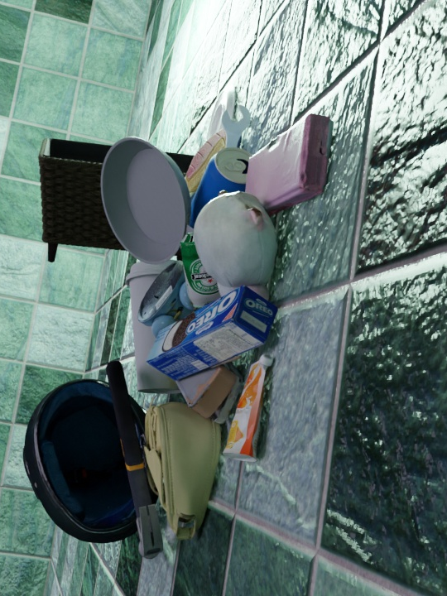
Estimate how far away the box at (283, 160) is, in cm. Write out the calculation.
Opposite edges: (244, 190), (331, 127)
Actual span ~ 13.4 cm
Span in the image = sqrt((331 - 244)**2 + (190 - 127)**2) = 107 px
Focal length ~ 760 px
Distance = focal length * actual span / span in the image = 760 * 13.4 / 107 = 95.2 cm
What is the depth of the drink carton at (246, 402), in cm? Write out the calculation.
Opposite edges: (262, 354), (244, 460)
Actual span ~ 12.8 cm
Span in the image = sqrt((262 - 244)**2 + (460 - 354)**2) = 108 px
Distance = focal length * actual span / span in the image = 760 * 12.8 / 108 = 90.1 cm
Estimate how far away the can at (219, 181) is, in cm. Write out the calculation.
Opposite edges: (233, 147), (192, 228)
Actual span ~ 13.6 cm
Span in the image = sqrt((233 - 192)**2 + (228 - 147)**2) = 91 px
Distance = focal length * actual span / span in the image = 760 * 13.6 / 91 = 113.6 cm
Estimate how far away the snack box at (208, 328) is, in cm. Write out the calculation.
Opposite edges: (155, 368), (273, 304)
Actual span ~ 17.5 cm
Span in the image = sqrt((273 - 155)**2 + (368 - 304)**2) = 134 px
Distance = focal length * actual span / span in the image = 760 * 17.5 / 134 = 99.3 cm
